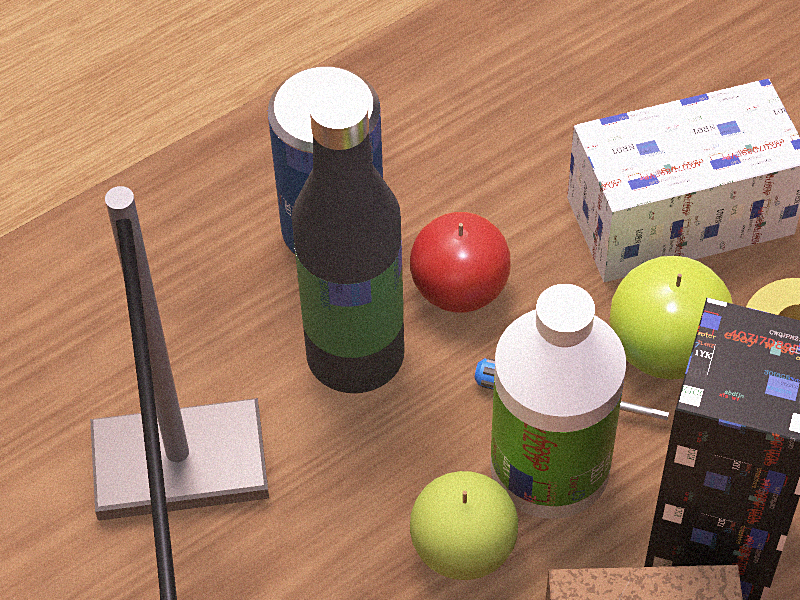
The distance between the lens and point (x=712, y=489) is 960 mm.
Looking through the camera, the box at pixel (x=686, y=178) is about 1135 mm away.
As the crow flies, point (x=226, y=394) to the box at pixel (x=686, y=178) is 304 mm.
The bottle at pixel (x=556, y=405) sits 995 mm from the camera.
